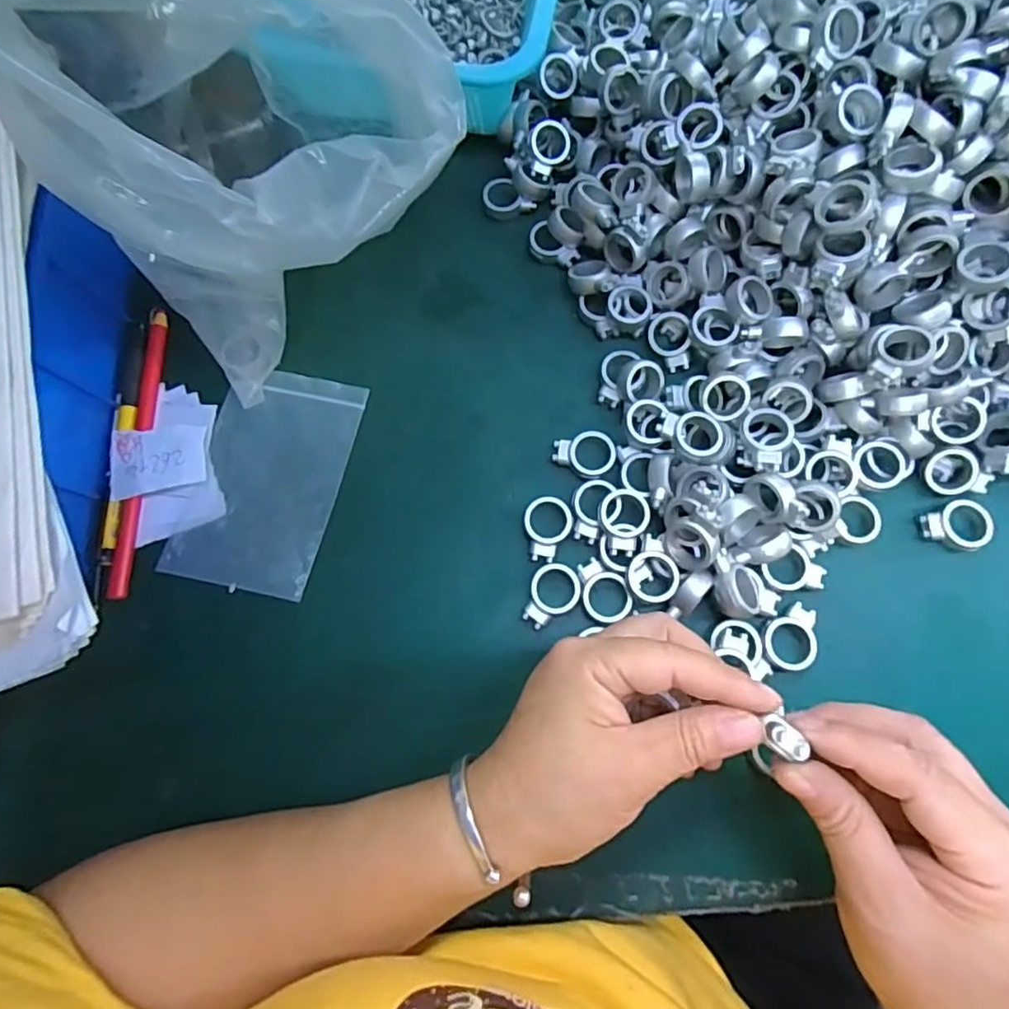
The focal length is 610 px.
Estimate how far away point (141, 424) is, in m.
0.338
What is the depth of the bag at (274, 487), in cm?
34.0
